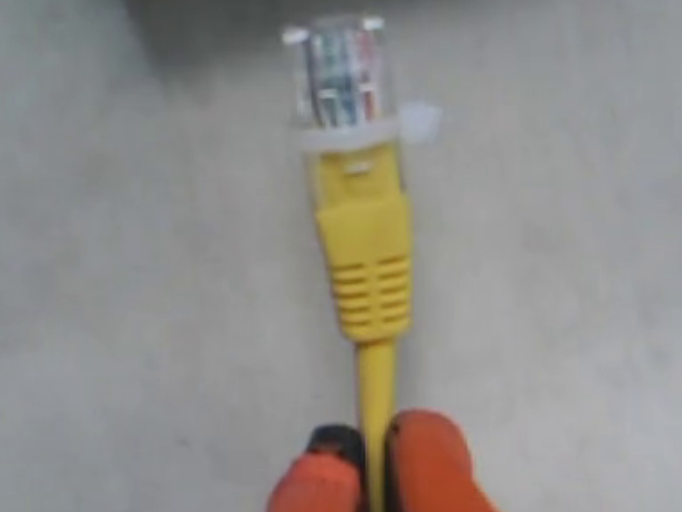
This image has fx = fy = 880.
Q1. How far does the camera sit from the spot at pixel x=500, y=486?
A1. about 155 millimetres

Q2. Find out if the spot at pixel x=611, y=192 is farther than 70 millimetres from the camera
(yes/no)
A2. yes

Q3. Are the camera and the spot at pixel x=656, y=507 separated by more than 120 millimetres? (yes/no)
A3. yes

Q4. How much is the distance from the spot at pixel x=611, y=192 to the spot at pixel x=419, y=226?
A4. about 34 millimetres

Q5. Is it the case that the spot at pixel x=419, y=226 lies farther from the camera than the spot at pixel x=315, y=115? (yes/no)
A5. yes

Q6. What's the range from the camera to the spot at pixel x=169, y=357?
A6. about 142 millimetres

